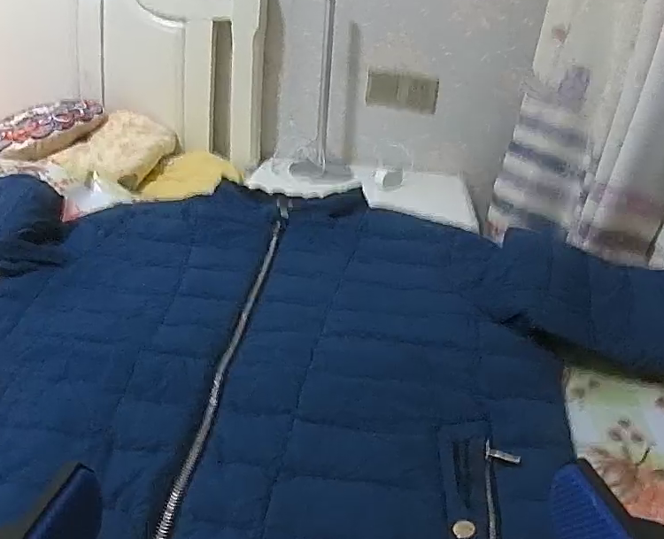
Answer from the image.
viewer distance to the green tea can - green tea can not found
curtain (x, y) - (640, 42)
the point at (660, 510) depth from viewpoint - 0.310 m
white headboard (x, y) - (65, 34)
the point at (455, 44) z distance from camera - 1.262 m
